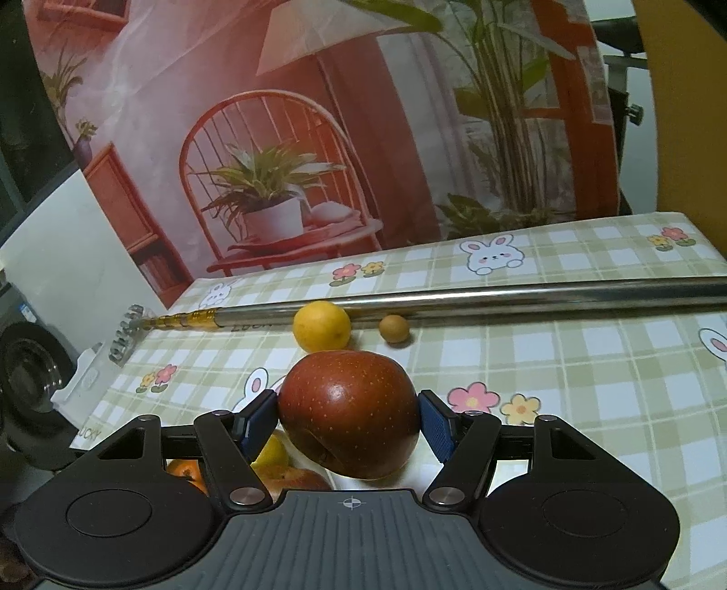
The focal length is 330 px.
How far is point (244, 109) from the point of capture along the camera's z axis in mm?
533

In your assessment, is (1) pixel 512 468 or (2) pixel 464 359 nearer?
(1) pixel 512 468

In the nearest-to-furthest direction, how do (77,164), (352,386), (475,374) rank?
(352,386), (475,374), (77,164)

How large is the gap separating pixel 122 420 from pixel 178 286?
0.569 m

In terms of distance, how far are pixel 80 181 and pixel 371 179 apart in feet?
3.834

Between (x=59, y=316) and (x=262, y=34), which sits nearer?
(x=262, y=34)

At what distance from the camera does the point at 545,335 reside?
0.258 meters

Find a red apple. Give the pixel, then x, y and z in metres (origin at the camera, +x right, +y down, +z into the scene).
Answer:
(348, 419), at (0.000, 0.033, 0.110)

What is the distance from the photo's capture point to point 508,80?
406 mm

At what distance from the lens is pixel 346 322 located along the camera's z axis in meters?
0.326

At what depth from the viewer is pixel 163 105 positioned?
0.538 metres

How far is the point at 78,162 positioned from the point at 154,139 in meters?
0.323

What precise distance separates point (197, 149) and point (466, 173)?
1.765 ft

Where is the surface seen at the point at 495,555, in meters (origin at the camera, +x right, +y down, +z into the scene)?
(0.024, 0.038, 0.041)

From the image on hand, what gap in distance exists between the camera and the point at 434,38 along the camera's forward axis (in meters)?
0.393

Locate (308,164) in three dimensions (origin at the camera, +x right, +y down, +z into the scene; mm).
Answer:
(-75, -290, 597)

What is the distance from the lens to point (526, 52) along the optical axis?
363 millimetres

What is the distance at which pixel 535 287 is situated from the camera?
0.268 m
